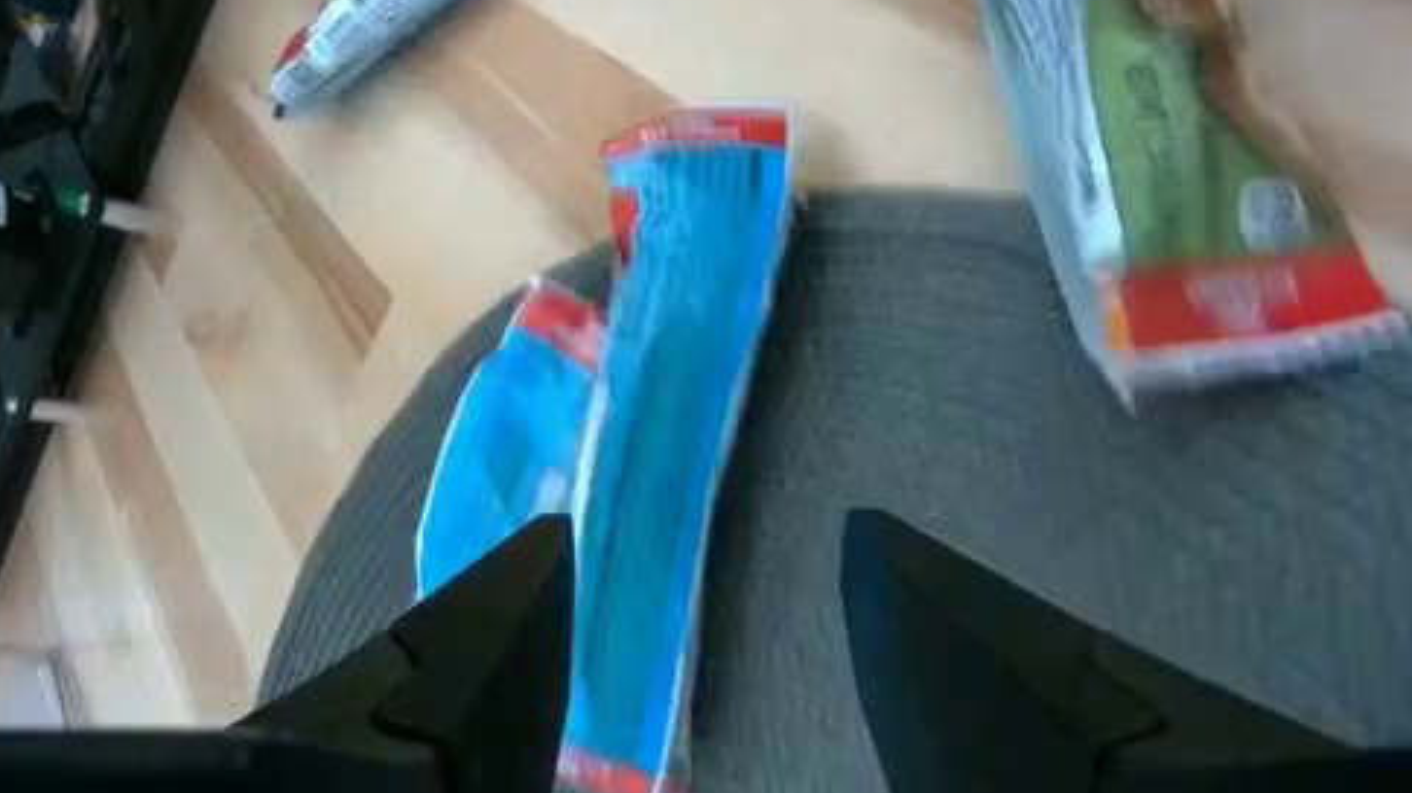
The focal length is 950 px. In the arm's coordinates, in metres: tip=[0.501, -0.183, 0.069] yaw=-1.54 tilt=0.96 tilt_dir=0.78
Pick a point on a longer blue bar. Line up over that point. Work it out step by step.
Longer blue bar: pixel (666, 415)
Spot straight below the gripper: (958, 593)
Offset right in the picture: about -0.038 m
Offset up in the picture: about 0.031 m
Picture right, in the arm's axes = (cos(yaw), sin(yaw)) = (cos(-1.54), sin(-1.54)) = (0.031, -1.000)
Picture up, in the arm's axes = (-sin(yaw), cos(yaw)) = (1.000, 0.031)
Move = offset right * picture right + offset up * picture up = -0.038 * (0.031, -1.000) + 0.031 * (1.000, 0.031) = (0.030, 0.039) m
New position = tip + move = (0.501, -0.183) + (0.030, 0.039) = (0.531, -0.144) m
Distance to move = sqrt(0.030^2 + 0.039^2) = 0.049 m
Lined up before the move (within 0.02 m)? 0.049 >= 0.02, so no
